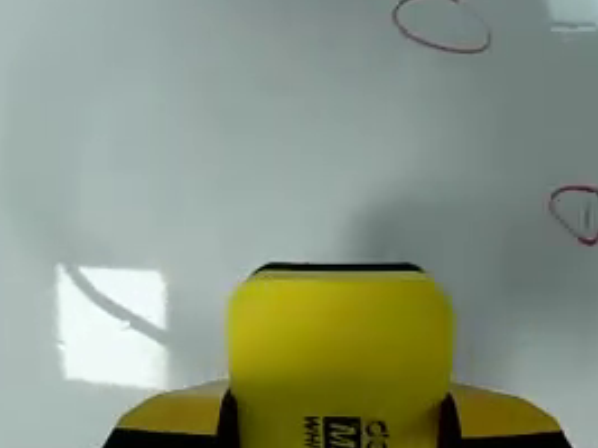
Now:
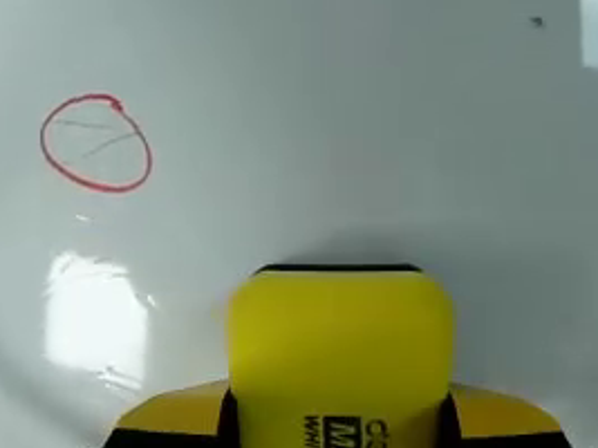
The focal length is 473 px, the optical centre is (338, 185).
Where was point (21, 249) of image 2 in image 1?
[391, 103]
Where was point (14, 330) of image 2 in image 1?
[391, 171]
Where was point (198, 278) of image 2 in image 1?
[534, 103]
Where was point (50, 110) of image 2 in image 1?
[394, 2]
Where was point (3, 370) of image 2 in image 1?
[378, 213]
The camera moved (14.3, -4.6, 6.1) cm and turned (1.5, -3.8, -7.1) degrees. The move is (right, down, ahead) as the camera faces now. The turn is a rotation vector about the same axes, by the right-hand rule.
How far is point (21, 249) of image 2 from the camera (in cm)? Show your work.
Same point in image 1: (391, 103)
Lens distortion: too large to triangulate
Depth: about 13.0 cm
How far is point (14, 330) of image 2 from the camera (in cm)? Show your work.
Same point in image 1: (391, 171)
Lens distortion: too large to triangulate
Depth: about 12.7 cm
